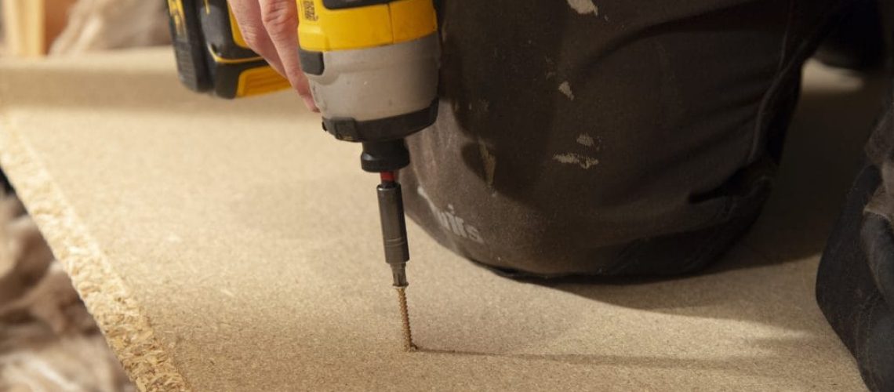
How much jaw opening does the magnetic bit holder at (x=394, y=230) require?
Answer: Best guess: 1.2 cm.
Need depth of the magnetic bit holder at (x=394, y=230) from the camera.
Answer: 70.5 cm, roughly.
